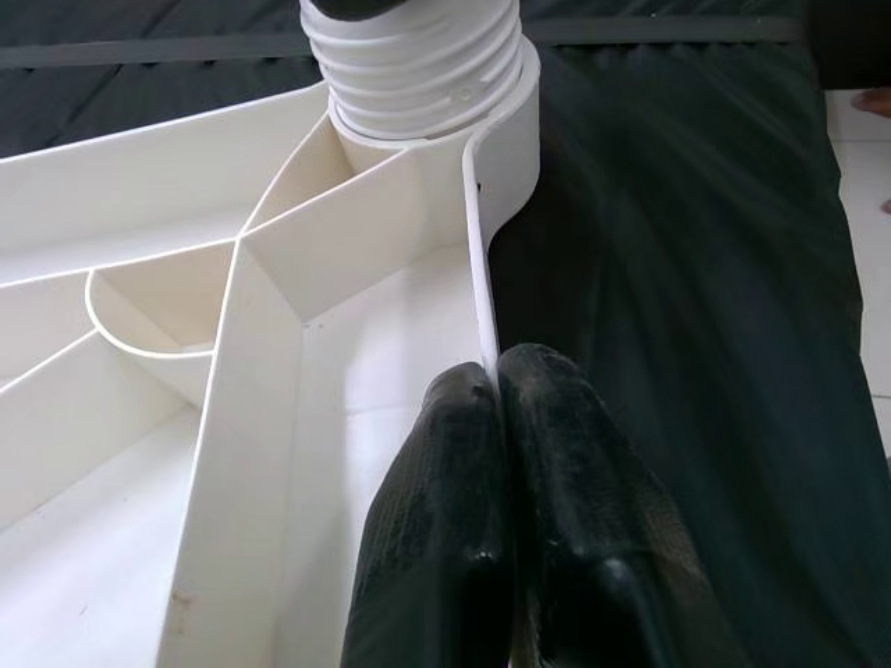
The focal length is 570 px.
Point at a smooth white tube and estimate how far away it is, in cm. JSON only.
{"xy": [419, 70], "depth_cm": 14.0}
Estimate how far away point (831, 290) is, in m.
0.14
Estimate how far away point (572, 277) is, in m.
0.16
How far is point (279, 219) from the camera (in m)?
0.15
